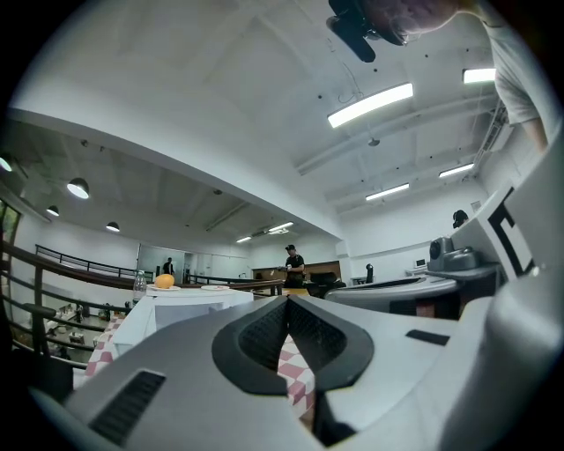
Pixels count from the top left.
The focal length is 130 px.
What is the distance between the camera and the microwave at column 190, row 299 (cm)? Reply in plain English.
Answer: The microwave at column 190, row 299 is at a depth of 40.5 centimetres.
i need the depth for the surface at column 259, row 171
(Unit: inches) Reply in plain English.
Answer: The surface at column 259, row 171 appears at a camera distance of 80.6 inches.
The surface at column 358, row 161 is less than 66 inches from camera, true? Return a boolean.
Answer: False
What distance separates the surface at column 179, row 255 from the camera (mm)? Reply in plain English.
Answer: The depth of the surface at column 179, row 255 is 4551 millimetres.
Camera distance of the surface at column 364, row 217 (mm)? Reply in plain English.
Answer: Measured from the camera, the surface at column 364, row 217 is 4364 millimetres away.
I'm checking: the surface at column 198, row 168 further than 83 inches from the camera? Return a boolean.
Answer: False
